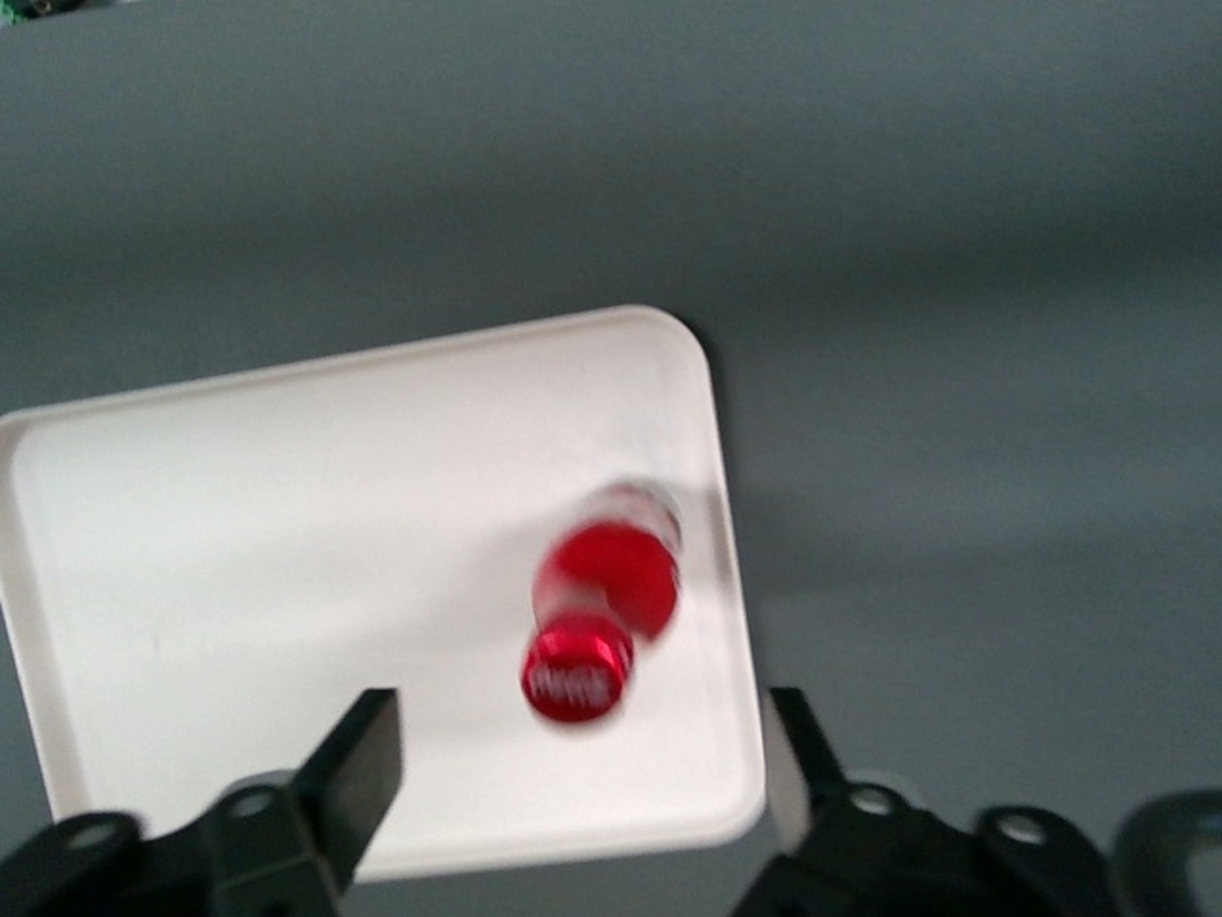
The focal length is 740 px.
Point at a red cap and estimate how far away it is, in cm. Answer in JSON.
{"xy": [579, 660], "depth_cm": 18.2}
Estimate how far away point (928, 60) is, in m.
0.331
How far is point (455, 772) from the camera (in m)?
0.380
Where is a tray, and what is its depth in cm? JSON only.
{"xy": [243, 549], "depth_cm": 37.1}
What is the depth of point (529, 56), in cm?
33.9
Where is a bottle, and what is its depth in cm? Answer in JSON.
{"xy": [604, 591], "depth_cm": 22.0}
